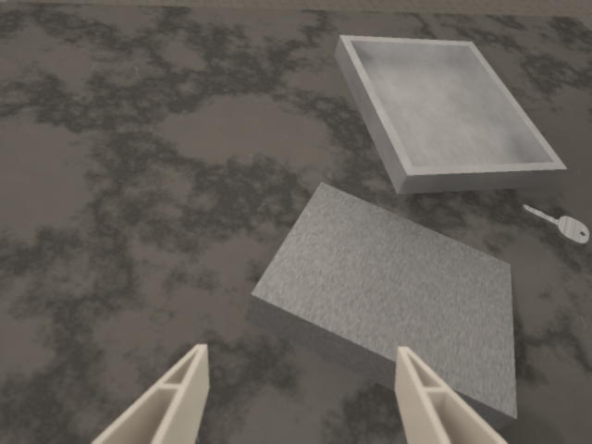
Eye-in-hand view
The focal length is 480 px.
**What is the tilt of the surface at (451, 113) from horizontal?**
Roughly 0°.

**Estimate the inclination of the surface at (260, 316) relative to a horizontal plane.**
Roughly 90°.

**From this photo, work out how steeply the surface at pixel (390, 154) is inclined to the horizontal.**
Roughly 89°.

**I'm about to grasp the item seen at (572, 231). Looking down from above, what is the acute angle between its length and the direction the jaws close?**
Roughly 28°.

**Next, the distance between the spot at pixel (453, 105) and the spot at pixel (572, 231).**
Roughly 6 in.

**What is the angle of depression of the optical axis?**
Roughly 50°.

